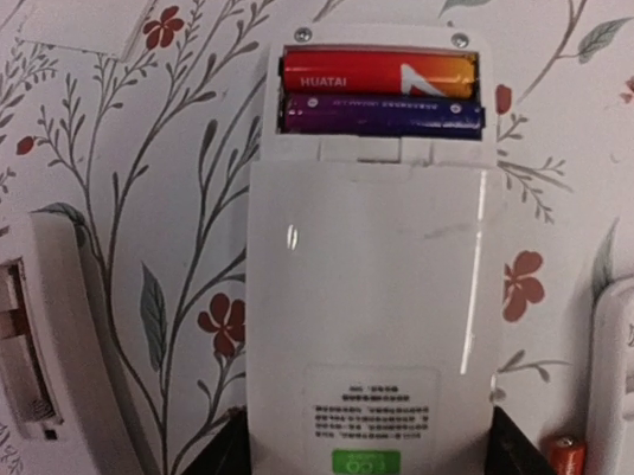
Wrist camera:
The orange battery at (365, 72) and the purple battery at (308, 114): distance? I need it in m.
~0.016 m.
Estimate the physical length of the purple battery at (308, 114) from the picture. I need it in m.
~0.044 m.
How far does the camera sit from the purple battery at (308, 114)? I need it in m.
~0.084 m.
